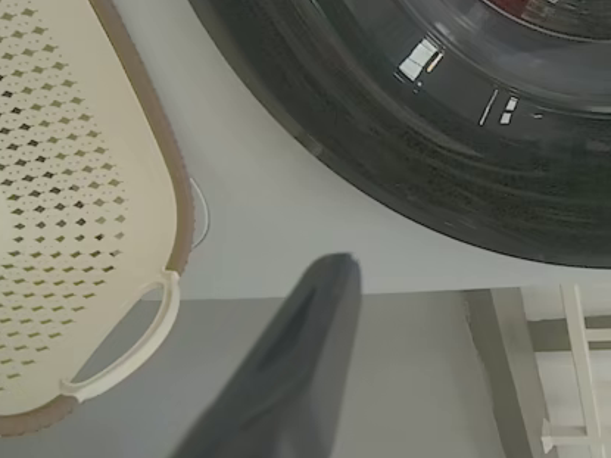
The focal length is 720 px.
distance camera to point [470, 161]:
39.5 centimetres
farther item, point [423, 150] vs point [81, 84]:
point [81, 84]
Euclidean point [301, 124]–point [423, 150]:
7.1 centimetres
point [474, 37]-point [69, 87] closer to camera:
point [474, 37]
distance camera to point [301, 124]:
41.7 centimetres
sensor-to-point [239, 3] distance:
38.7 centimetres
